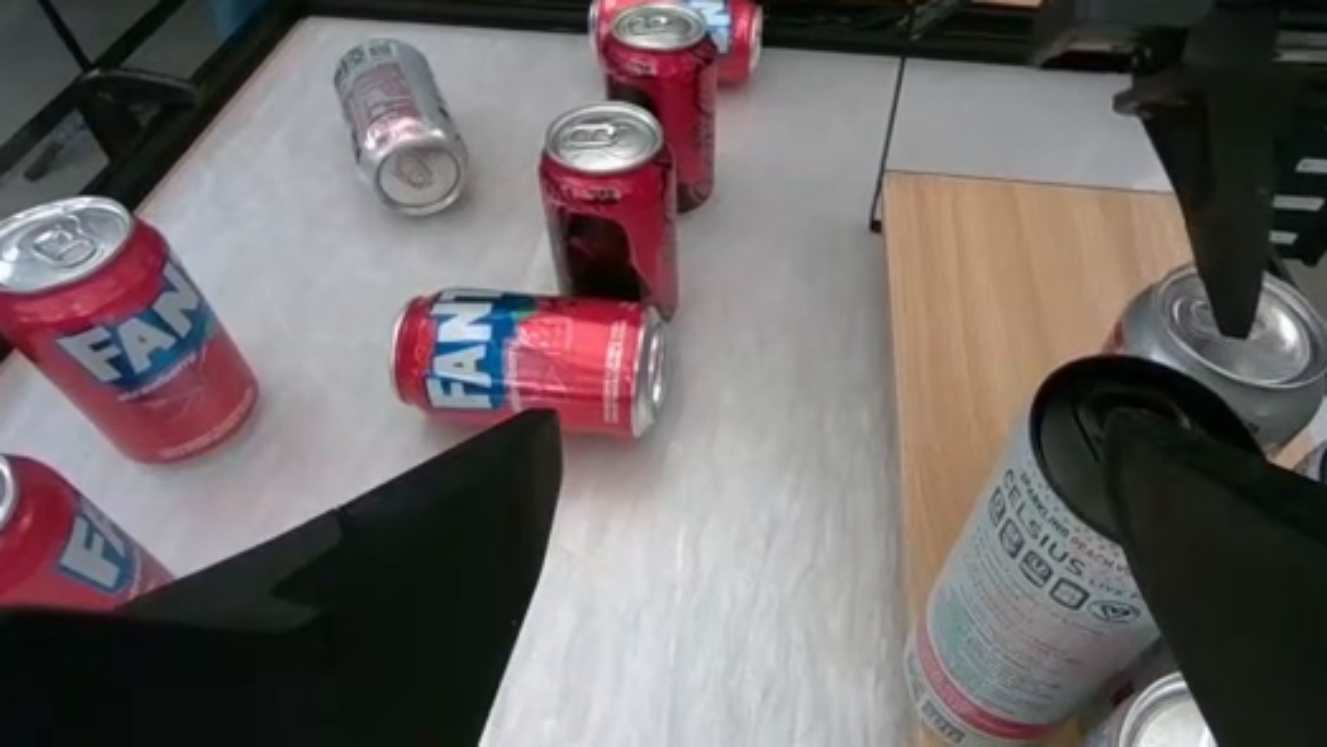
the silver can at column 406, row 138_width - 2.3 inches.
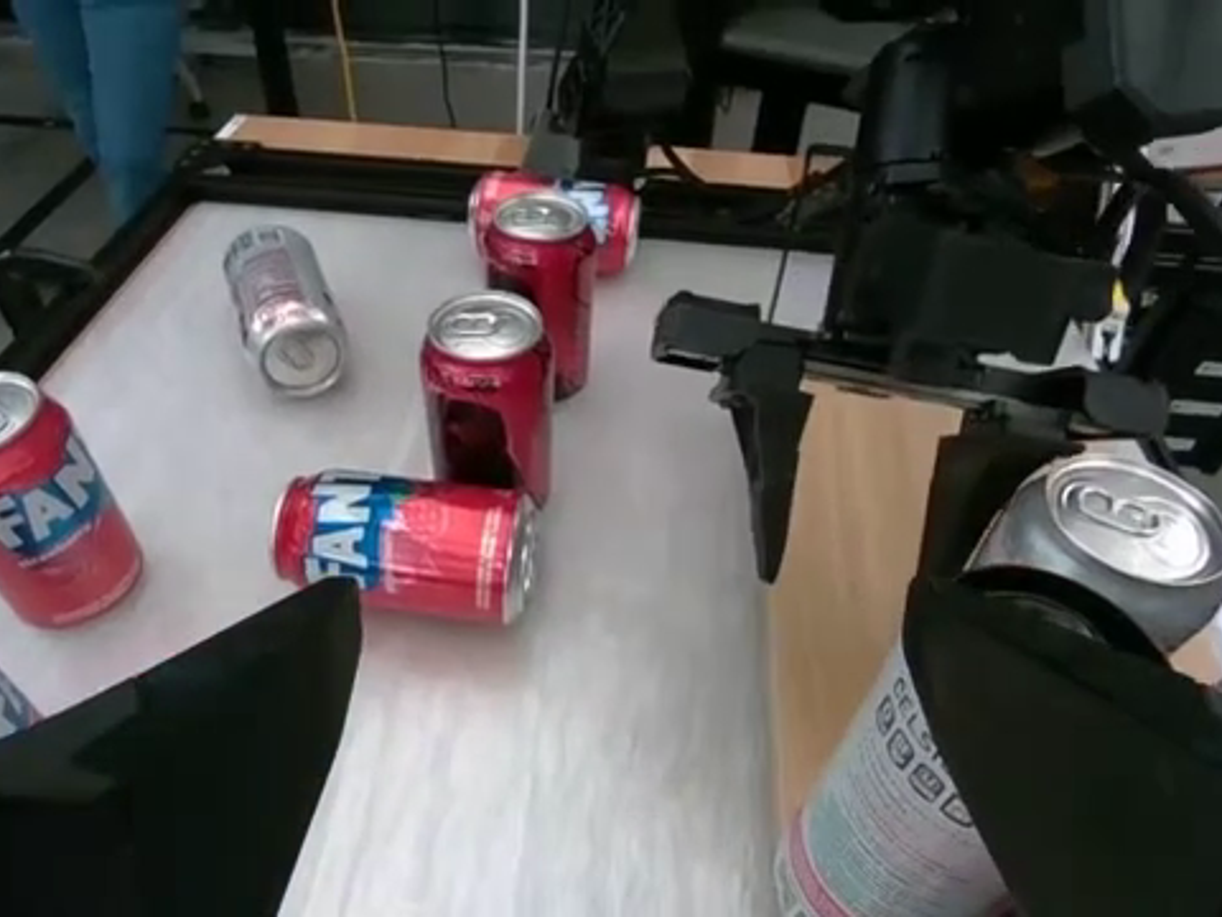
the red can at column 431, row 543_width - 2.4 inches.
